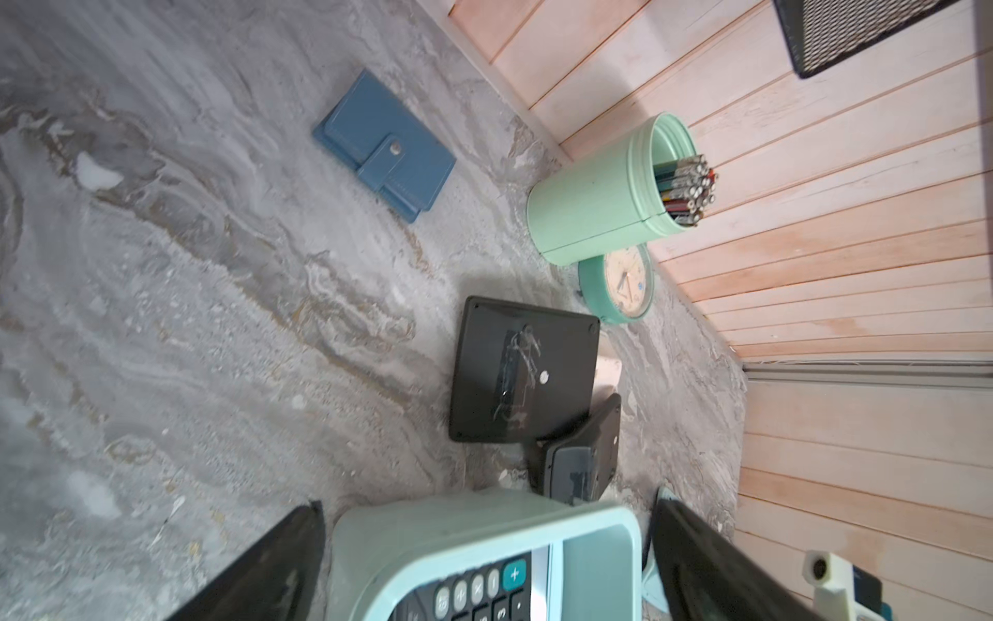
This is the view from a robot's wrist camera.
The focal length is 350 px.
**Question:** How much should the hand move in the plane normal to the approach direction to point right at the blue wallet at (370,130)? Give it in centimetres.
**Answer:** You'd move 9.9 centimetres left and 8.7 centimetres up.

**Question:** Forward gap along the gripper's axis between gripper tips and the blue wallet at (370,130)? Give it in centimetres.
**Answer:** Estimated 26.7 centimetres.

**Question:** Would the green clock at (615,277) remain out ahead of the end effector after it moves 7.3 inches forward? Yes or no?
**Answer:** Yes

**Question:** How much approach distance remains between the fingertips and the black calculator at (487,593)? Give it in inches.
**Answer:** Approx. 2.9 inches.

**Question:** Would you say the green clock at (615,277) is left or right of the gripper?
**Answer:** Going by the photo, right.

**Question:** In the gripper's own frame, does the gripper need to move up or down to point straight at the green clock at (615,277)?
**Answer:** Move down.

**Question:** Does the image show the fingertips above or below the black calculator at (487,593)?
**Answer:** The fingertips appear above the black calculator at (487,593) in the image.

